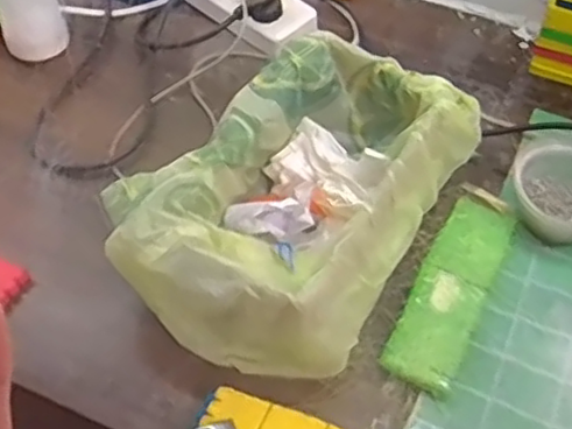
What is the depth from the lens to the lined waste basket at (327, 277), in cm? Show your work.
Edge pixels: (363, 49), (183, 348)
Real size parallel to the image plane ≈ 29.1 cm
Apparent size = √((363 − 183)² + (348 − 49)²) = 349 px
Focal length ≈ 740 px
Distance = focal length × real size / apparent size = 740 × 29.1 / 349 = 61.7 cm
